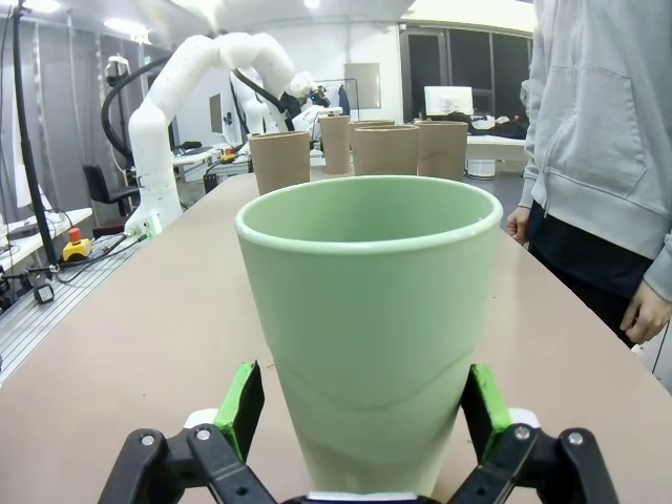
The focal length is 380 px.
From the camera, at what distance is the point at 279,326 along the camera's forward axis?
0.301ft

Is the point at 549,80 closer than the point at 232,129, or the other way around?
the point at 549,80

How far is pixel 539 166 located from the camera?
0.648m

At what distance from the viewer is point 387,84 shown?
5.367 metres

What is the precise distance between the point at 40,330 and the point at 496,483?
0.888 meters

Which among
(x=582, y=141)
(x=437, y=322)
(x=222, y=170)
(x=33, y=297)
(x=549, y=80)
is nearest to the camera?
(x=437, y=322)

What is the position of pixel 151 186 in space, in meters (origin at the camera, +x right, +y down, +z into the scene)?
(-0.530, -0.220, 0.981)

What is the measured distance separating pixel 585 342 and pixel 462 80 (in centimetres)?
603.6

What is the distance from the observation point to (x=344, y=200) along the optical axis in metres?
0.131

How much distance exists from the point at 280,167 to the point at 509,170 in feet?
16.124

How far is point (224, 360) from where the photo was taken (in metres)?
0.313

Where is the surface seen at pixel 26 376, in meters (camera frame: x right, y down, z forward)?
(-0.322, 0.118, 0.285)

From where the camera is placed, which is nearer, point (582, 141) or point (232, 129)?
point (582, 141)

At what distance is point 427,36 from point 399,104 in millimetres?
1221

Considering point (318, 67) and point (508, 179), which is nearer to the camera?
point (508, 179)

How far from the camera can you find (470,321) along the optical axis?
92 mm

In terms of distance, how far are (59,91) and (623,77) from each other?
4676 millimetres

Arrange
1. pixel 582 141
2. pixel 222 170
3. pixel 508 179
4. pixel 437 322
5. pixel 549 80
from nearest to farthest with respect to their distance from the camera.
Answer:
pixel 437 322, pixel 582 141, pixel 549 80, pixel 222 170, pixel 508 179

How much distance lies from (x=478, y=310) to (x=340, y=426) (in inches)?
1.99

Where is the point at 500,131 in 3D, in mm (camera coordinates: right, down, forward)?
(996, -800, 2064)

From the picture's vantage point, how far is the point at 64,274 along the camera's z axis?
905 mm

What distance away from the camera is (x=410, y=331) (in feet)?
0.271

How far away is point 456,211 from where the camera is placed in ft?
0.368
